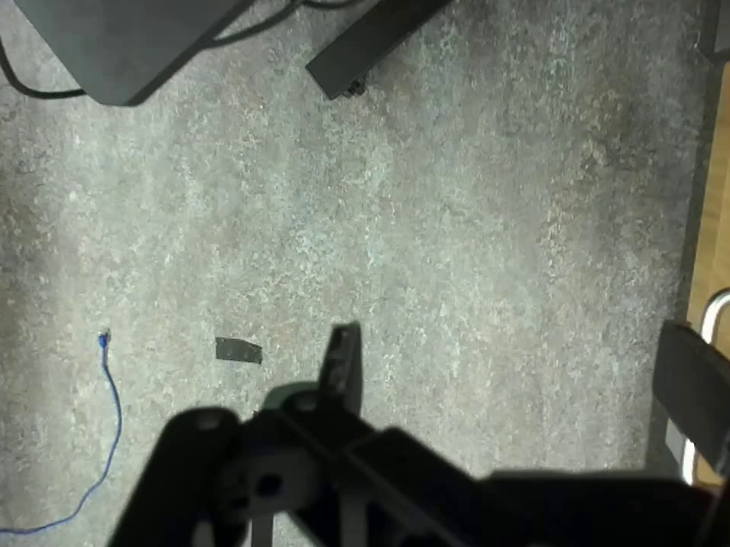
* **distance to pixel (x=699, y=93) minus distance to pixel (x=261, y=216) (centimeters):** -20.7
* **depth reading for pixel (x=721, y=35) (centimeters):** 79.5
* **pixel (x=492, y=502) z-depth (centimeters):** 7.8
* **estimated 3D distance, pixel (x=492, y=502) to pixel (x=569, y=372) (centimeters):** 103.4
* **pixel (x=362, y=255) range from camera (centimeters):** 107.2
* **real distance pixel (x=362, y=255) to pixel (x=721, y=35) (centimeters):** 67.3
